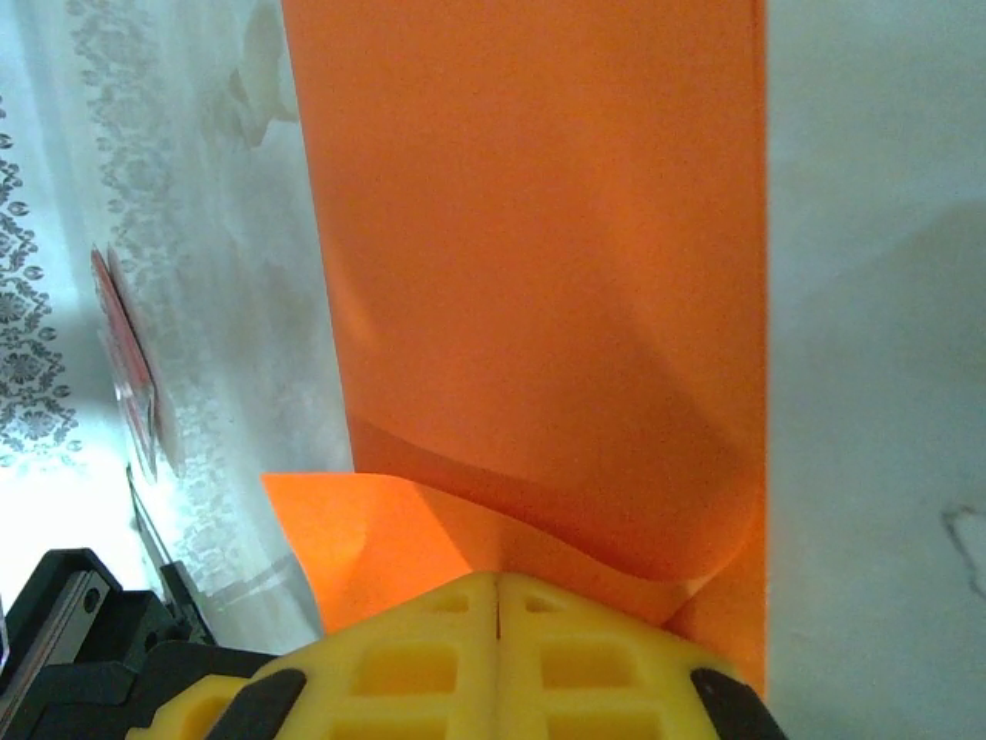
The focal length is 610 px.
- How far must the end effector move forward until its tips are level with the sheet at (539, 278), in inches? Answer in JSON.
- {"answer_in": 0.3}
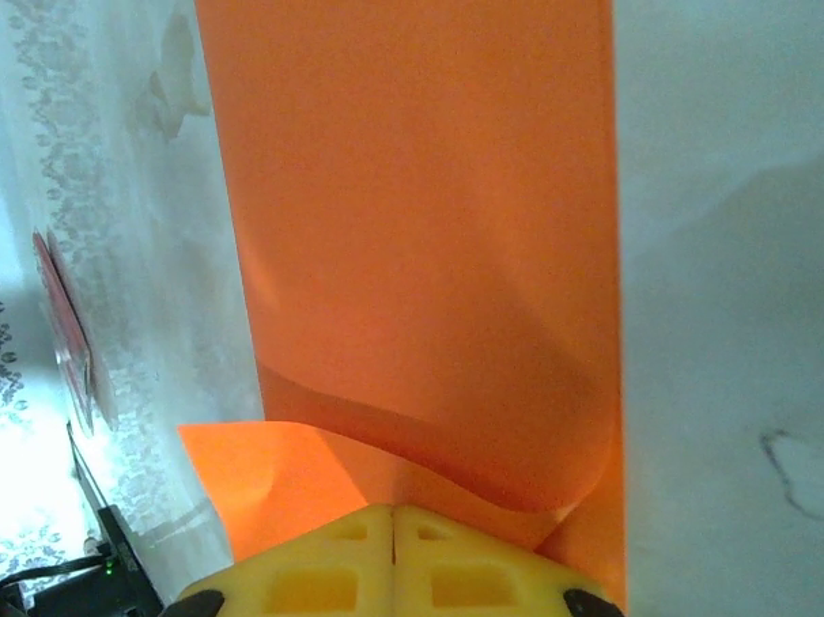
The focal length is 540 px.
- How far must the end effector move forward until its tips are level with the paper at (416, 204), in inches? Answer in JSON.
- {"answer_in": 0.4}
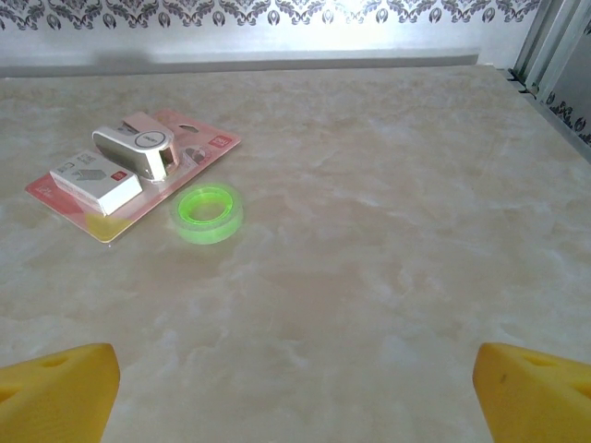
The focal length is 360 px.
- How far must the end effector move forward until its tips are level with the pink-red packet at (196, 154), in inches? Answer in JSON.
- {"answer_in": 8.4}
